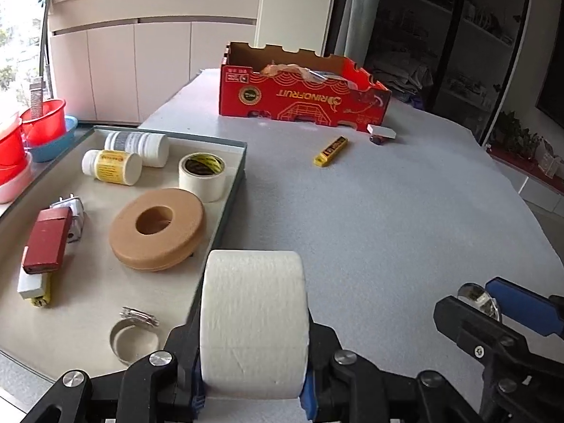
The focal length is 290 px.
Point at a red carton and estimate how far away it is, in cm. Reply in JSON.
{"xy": [297, 99], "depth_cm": 44.0}
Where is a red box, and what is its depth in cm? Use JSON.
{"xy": [47, 239], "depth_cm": 19.4}
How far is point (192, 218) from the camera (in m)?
0.226
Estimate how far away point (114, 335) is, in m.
0.178
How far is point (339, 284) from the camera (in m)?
0.242
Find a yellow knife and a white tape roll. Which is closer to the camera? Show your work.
Yellow knife: pixel (330, 152), depth ≈ 39.1 cm
White tape roll: pixel (254, 318), depth ≈ 7.7 cm
Comparison: 7.7 < 39.1
Answer: white tape roll
